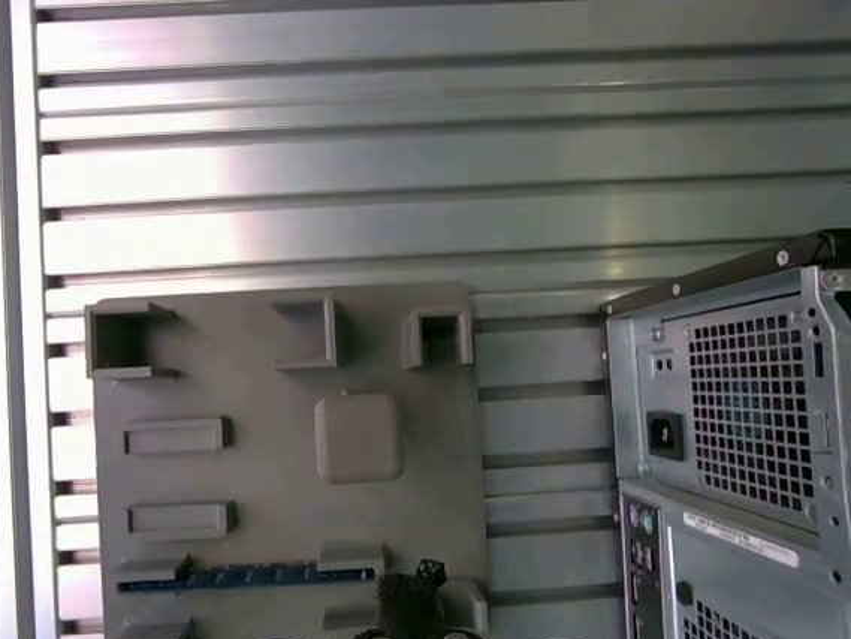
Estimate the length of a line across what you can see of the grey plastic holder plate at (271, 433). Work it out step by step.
Real size: about 21.7 cm
Edge pixels: (99, 485), (481, 461)
Apparent size = sqrt((481 - 99)^2 + (485 - 461)^2) = 383 px
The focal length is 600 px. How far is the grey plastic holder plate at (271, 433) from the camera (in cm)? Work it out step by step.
Distance = focal length * real size / apparent size = 600 * 21.7 / 383 = 34.0 cm
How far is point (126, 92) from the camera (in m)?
0.348
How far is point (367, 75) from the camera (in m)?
0.350
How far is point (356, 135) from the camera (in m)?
0.348
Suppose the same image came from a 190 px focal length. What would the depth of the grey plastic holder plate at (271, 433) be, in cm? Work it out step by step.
Distance = focal length * real size / apparent size = 190 * 21.7 / 383 = 10.8 cm
